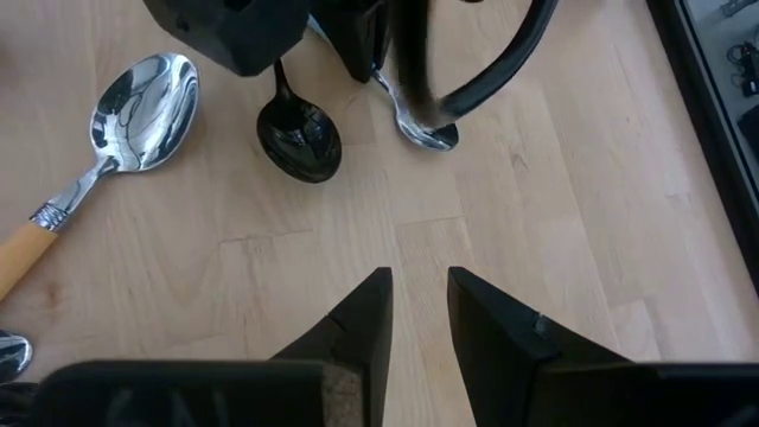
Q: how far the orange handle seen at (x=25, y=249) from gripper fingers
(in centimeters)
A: 16.3
